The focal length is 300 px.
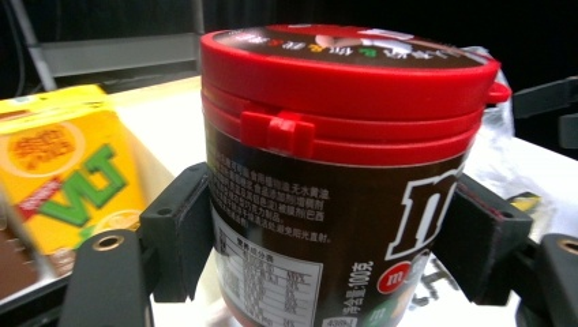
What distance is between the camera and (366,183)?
5.2 centimetres

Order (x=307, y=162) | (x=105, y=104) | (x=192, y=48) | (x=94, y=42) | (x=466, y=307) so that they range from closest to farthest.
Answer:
(x=307, y=162) → (x=105, y=104) → (x=466, y=307) → (x=94, y=42) → (x=192, y=48)

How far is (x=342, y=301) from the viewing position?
66 mm

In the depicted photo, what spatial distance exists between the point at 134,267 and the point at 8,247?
0.564 feet

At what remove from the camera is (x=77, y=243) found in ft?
0.622

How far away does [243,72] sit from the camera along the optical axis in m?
0.050

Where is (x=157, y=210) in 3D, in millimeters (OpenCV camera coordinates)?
(-30, 10, 66)

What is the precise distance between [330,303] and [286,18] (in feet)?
4.849

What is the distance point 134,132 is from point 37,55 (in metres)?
1.476

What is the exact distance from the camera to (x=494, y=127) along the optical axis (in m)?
0.309

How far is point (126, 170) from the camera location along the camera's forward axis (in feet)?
0.629

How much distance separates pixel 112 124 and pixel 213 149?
142 mm

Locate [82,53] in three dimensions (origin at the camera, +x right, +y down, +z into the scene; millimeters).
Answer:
(-962, -513, 1363)

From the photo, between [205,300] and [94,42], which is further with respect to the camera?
[94,42]

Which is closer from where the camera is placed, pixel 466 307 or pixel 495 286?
pixel 495 286

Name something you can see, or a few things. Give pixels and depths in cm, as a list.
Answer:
- carton (64,169): 16.5 cm
- can (327,198): 5.3 cm

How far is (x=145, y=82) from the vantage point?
188.2 centimetres

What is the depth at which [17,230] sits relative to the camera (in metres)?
0.167
